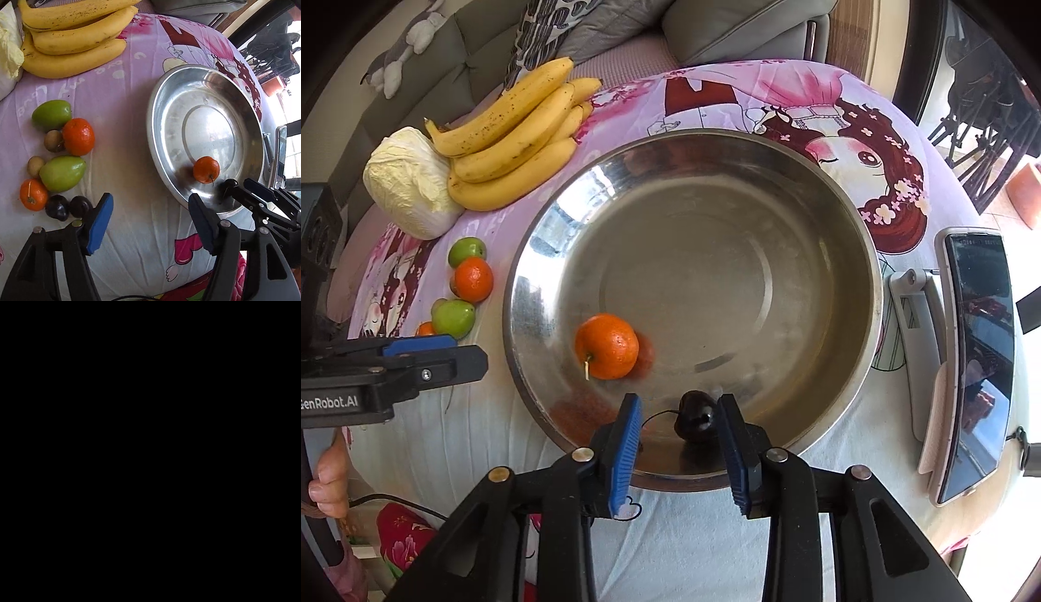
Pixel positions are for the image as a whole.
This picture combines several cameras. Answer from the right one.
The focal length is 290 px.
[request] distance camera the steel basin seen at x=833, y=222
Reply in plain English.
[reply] The steel basin seen at x=833, y=222 is at a depth of 15.1 cm.
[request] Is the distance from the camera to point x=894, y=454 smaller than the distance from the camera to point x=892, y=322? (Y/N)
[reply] Y
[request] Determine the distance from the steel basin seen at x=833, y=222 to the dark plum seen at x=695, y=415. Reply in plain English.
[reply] The straight-line distance between the steel basin seen at x=833, y=222 and the dark plum seen at x=695, y=415 is 14.2 cm.
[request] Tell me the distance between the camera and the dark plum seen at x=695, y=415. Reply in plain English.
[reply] From where the picture was taken, the dark plum seen at x=695, y=415 is about 13.7 cm away.
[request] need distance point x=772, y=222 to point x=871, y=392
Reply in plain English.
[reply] Point x=772, y=222 and point x=871, y=392 are 12.9 cm apart.
